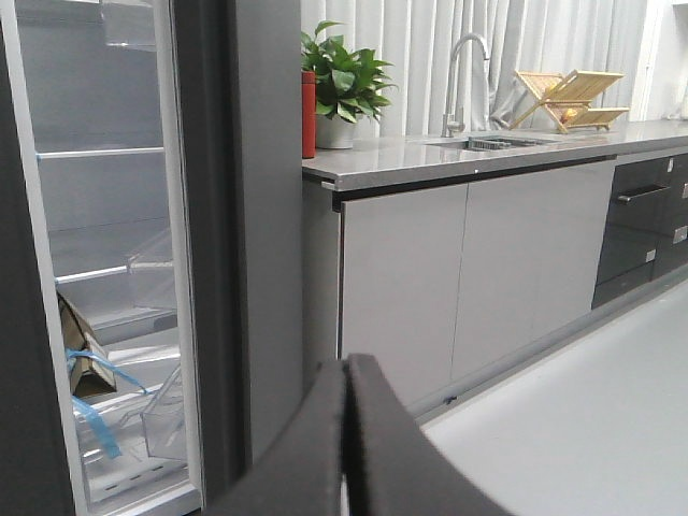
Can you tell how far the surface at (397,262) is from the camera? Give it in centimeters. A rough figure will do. 155 centimeters
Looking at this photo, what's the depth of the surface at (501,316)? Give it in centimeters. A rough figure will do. 201 centimeters
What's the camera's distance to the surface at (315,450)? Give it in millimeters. 77 millimeters
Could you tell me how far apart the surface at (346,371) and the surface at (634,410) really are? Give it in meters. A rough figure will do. 1.89 meters
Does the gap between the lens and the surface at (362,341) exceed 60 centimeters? yes
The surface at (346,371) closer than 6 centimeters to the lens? no
